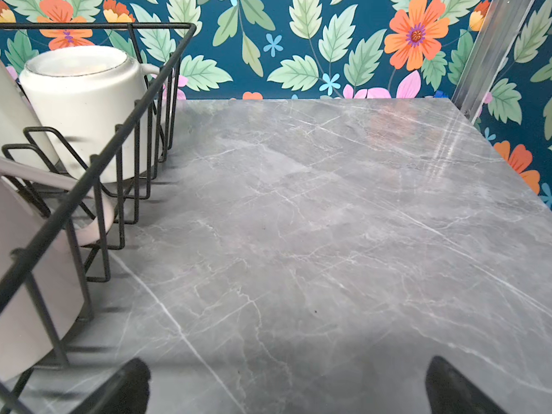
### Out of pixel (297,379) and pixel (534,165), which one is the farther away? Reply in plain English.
pixel (534,165)

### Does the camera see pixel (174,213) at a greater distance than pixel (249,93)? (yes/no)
No

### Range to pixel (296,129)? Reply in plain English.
Close to 0.370 meters.

